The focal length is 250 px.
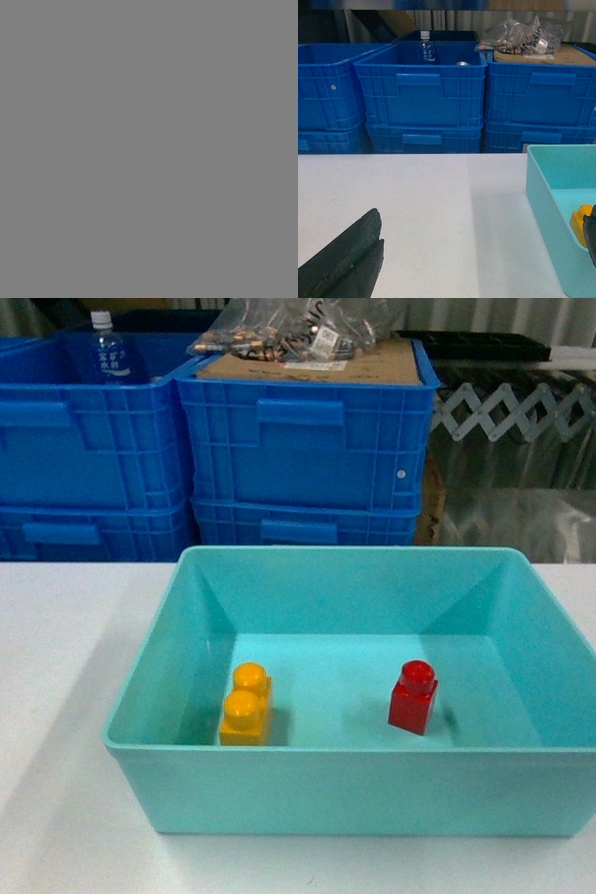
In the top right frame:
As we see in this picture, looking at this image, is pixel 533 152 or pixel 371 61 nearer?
pixel 533 152

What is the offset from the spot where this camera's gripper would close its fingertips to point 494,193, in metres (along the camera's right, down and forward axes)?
(0.079, 0.064, 0.392)

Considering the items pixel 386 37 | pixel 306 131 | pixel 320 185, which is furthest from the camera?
pixel 386 37

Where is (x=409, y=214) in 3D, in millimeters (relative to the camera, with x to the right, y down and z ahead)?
(-65, 118, 453)

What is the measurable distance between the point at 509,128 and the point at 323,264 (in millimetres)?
651

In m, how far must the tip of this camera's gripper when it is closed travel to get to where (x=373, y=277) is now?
0.05

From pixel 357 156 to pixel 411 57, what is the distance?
487 millimetres

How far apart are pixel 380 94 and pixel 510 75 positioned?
1.057 feet

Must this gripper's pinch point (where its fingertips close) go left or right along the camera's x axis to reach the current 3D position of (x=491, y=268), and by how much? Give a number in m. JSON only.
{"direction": "right", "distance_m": 0.048}

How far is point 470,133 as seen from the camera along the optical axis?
66.2 cm

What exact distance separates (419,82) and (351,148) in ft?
0.80

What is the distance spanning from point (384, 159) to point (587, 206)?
1.481 feet

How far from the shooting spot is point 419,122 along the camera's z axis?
0.66m

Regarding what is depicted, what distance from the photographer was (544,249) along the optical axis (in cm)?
36.9

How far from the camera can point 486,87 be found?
0.67 m

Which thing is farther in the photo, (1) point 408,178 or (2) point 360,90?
(2) point 360,90

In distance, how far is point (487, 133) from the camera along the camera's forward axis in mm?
703

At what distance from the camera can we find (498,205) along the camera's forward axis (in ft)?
1.51

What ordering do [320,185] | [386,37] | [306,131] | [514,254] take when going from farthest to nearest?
[386,37], [306,131], [320,185], [514,254]

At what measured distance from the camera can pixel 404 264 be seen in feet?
1.19

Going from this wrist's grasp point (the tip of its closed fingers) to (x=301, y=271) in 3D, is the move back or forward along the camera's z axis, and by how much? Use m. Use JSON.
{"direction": "back", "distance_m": 0.029}

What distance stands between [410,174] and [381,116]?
190 mm

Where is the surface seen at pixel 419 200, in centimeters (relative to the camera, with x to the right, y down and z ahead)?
(-5.2, 9.9, 48.6)

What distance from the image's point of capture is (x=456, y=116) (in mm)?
644

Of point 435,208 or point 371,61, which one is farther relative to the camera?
point 371,61

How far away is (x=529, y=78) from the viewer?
1.999 ft

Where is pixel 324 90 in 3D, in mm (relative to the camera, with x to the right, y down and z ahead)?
(-278, -132, 594)
